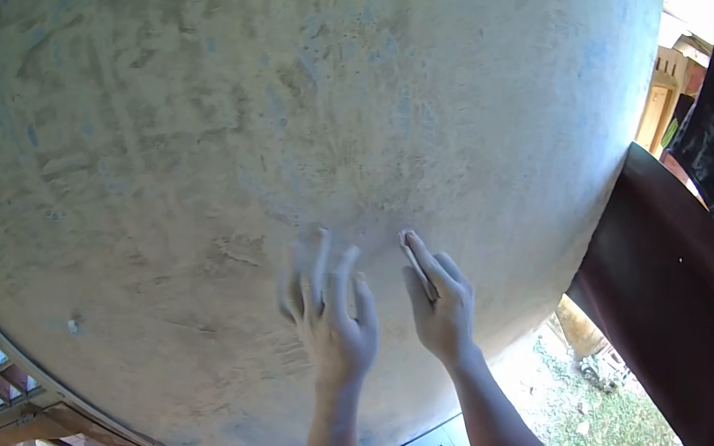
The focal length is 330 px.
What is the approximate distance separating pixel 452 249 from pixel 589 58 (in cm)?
37.5

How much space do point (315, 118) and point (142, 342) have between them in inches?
12.79

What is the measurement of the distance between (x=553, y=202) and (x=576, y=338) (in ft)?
7.369

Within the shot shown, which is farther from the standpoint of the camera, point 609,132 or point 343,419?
point 609,132

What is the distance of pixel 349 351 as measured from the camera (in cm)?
32.4

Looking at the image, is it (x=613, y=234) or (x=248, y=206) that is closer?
(x=248, y=206)

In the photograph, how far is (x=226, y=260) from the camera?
0.311m

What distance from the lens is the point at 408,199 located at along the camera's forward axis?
0.372 m

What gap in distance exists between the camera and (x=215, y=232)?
29.0 cm

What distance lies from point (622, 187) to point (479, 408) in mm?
668

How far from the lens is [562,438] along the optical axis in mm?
1544

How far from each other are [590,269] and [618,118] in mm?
493

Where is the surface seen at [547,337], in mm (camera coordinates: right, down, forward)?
(1562, 905, 2222)

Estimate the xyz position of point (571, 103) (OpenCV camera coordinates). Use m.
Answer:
(0.311, -0.193, 0.386)

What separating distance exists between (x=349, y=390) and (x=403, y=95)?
315 millimetres

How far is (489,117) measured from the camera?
34.8 cm

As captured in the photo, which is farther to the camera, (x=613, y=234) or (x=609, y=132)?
(x=613, y=234)

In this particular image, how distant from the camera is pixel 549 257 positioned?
647 mm

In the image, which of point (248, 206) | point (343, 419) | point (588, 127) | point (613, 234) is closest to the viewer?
point (248, 206)

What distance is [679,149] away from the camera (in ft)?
1.378

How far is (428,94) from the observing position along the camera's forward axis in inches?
11.84

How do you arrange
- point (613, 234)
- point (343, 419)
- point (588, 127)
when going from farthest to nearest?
point (613, 234) → point (588, 127) → point (343, 419)

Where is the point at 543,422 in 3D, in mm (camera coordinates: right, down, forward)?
(1303, 1372, 1679)
